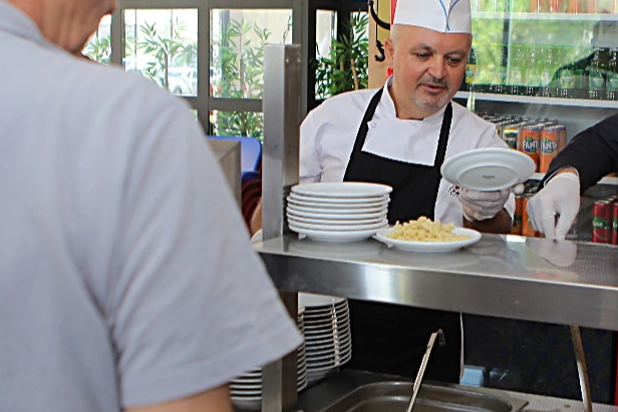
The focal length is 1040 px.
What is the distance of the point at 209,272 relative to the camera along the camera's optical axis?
1.00 meters

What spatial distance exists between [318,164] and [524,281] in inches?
59.4

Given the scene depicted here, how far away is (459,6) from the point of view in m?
3.04

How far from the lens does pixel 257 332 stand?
40.1 inches

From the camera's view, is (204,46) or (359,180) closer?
(359,180)

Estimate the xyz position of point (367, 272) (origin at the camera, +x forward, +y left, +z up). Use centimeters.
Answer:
(192, -11, -12)

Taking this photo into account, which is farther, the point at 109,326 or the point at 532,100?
the point at 532,100

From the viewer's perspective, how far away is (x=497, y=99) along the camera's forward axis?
171 inches

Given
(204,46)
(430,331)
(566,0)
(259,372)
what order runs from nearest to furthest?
1. (259,372)
2. (430,331)
3. (566,0)
4. (204,46)

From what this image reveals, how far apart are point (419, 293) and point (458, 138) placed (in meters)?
1.28

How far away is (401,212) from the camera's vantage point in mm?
3012

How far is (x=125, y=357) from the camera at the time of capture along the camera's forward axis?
100 cm

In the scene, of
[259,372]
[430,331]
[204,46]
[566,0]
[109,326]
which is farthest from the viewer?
[204,46]

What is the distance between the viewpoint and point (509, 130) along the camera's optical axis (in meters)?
4.21

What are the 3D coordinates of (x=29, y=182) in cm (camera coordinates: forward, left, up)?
(97, 25, 2)

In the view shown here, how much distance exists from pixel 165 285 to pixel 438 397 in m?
1.54

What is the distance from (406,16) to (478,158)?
0.90 meters

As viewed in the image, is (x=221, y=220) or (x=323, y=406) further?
(x=323, y=406)

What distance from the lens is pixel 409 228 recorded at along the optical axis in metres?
2.10

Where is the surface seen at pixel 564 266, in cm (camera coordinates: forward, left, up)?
(186, -47, -11)

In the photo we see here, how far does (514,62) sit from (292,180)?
8.08 feet

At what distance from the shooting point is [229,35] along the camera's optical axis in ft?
28.3

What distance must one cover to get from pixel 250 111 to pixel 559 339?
5.46m
